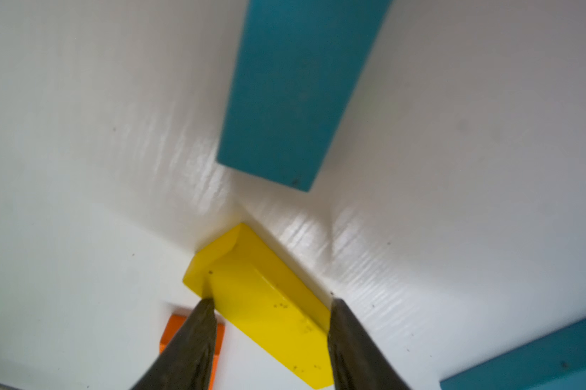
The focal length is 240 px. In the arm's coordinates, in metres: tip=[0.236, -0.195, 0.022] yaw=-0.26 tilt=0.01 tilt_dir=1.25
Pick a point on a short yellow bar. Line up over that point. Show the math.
Short yellow bar: at (249, 267)
Going straight down, the gripper lands at: (272, 310)
Offset right in the picture ≈ -0.009 m
Offset up in the picture ≈ 0.021 m
Picture right, in the arm's axes = (cos(yaw), sin(yaw)) = (cos(-0.26), sin(-0.26)) = (0.966, -0.257)
Picture up, in the arm's axes = (-sin(yaw), cos(yaw)) = (0.257, 0.966)
Move = offset right * picture right + offset up * picture up = -0.009 * (0.966, -0.257) + 0.021 * (0.257, 0.966) = (-0.003, 0.023) m
New position = tip + move = (0.236, -0.195) + (-0.003, 0.023) = (0.233, -0.172) m
Length of the move = sqrt((-0.003)^2 + 0.023^2) = 0.023 m
Lined up before moving (within 0.02 m)? 0.023 >= 0.02, so no
